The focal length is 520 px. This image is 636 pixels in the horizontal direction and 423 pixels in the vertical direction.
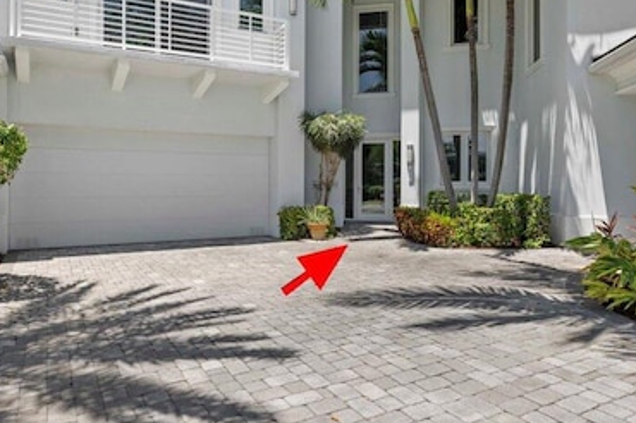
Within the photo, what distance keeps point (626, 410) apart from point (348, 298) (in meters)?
3.81

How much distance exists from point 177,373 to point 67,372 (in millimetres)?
981

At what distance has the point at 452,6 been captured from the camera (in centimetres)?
1593

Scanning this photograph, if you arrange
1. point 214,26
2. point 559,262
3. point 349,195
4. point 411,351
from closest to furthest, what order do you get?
point 411,351, point 559,262, point 214,26, point 349,195

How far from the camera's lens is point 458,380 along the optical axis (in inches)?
179

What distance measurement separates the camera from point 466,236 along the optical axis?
12.1m

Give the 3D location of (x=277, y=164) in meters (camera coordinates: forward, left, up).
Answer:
(13.95, 1.13, 1.31)

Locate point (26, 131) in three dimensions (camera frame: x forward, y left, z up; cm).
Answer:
(1092, 639, 176)

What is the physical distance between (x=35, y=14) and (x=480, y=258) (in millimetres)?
10490

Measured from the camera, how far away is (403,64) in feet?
50.2

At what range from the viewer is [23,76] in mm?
10369

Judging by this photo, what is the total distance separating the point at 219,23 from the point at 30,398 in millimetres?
10626

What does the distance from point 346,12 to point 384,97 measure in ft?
9.94

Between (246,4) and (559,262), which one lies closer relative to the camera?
(559,262)

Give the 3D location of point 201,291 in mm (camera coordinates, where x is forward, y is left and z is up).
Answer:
(7637, 1729, -1162)

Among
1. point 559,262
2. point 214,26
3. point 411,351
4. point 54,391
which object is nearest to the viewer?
point 54,391

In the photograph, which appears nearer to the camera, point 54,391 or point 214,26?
point 54,391

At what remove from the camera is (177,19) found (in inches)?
472

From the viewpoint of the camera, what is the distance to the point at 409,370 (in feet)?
15.6

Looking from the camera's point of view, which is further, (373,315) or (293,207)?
(293,207)

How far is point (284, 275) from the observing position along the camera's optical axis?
891 cm

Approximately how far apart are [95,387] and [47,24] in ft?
30.2

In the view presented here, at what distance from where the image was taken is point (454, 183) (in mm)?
16231
